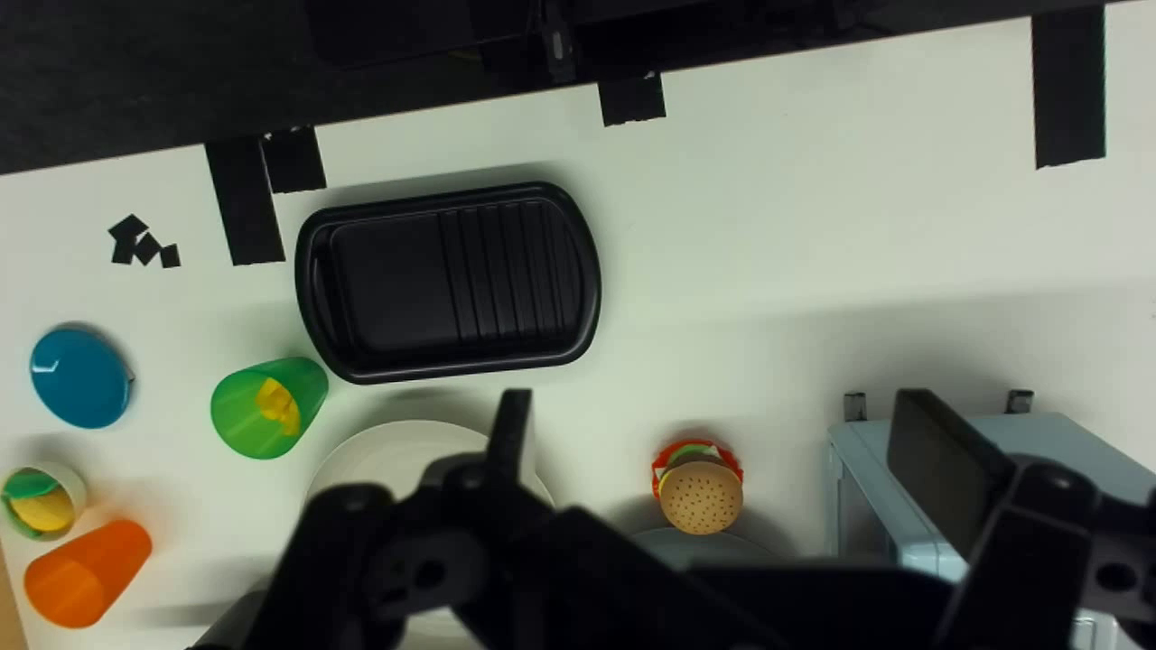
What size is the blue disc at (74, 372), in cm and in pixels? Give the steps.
Physical size ≈ 9.7 cm
Edge pixels: (41, 339), (118, 416)
Apparent size = √((118 - 41)² + (416 - 339)²) = 109 px
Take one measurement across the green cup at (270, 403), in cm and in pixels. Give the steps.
Physical size ≈ 7.7 cm
Edge pixels: (258, 365), (286, 450)
Apparent size = √((286 - 258)² + (450 - 365)²) = 89 px
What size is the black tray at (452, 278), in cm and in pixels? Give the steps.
Physical size ≈ 25.4 cm
Edge pixels: (298, 299), (598, 268)
Apparent size = √((598 - 298)² + (299 - 268)²) = 302 px
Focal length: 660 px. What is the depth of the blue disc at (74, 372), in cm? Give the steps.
Distance = focal length × physical size / apparent size = 660 × 9.7 / 109 = 58.7 cm
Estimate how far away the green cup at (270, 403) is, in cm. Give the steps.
Distance = focal length × physical size / apparent size = 660 × 7.7 / 89 = 57.1 cm
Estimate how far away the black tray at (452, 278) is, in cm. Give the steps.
Distance = focal length × physical size / apparent size = 660 × 25.4 / 302 = 55.5 cm
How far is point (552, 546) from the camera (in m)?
0.09
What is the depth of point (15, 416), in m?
0.65
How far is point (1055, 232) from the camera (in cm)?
52.3
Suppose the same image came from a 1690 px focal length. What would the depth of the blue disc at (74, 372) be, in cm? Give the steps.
Distance = focal length × physical size / apparent size = 1690 × 9.7 / 109 = 150.4 cm
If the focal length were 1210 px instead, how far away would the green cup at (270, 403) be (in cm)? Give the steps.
Distance = focal length × physical size / apparent size = 1210 × 7.7 / 89 = 104.7 cm
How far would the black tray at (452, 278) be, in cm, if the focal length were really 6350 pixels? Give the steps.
Distance = focal length × physical size / apparent size = 6350 × 25.4 / 302 = 534.1 cm
